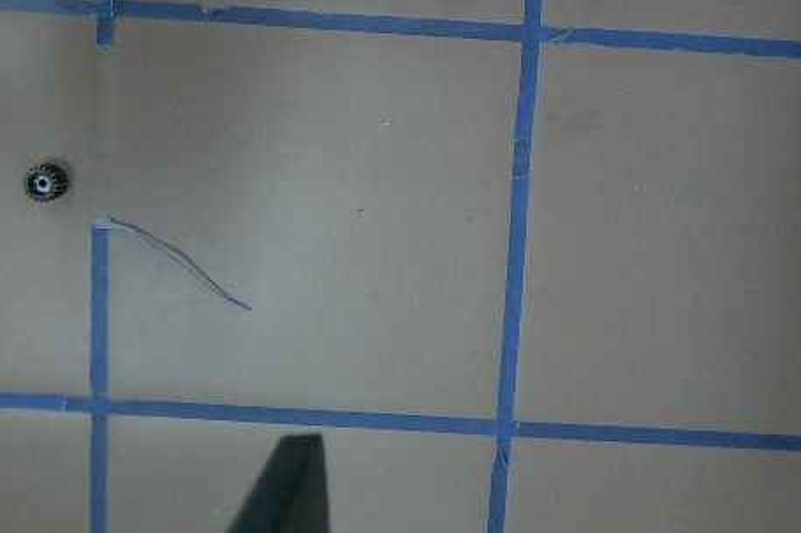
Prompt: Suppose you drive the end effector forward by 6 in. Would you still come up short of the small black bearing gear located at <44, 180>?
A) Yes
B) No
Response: A) Yes

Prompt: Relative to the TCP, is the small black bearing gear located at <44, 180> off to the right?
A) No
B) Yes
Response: A) No

